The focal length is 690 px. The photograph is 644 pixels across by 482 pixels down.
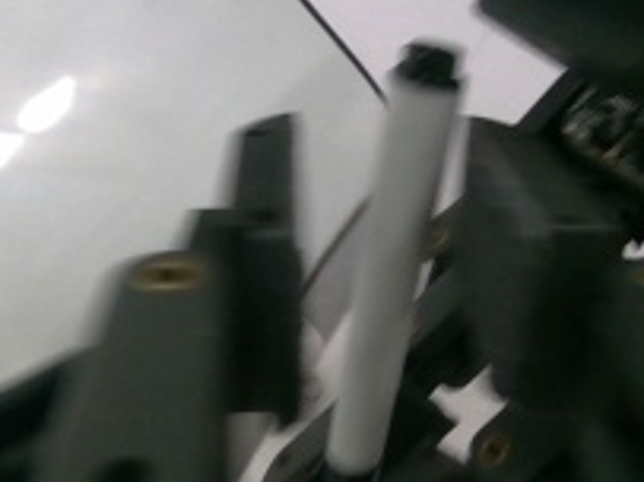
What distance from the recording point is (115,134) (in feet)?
0.671

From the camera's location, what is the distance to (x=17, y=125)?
0.619 ft

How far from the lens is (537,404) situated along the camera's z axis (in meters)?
0.084

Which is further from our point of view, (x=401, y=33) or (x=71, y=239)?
(x=401, y=33)

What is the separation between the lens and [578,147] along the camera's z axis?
0.131 metres

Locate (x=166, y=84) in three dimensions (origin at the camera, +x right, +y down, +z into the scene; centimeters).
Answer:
(-4.9, -5.0, 21.9)

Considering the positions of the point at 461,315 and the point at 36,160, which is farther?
the point at 36,160

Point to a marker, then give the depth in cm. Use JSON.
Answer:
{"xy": [385, 274], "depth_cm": 10.1}

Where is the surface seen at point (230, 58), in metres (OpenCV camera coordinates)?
(-0.031, -0.062, 0.236)

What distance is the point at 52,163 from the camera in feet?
0.627

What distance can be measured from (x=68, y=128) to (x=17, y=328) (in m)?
0.058

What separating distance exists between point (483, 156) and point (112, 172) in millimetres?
131

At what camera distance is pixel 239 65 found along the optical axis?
23.8cm

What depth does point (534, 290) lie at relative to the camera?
78mm

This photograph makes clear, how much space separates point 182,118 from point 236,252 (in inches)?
5.77

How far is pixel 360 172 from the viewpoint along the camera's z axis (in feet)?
0.848

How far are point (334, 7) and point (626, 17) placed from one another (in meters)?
0.337

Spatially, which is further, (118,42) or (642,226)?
(118,42)
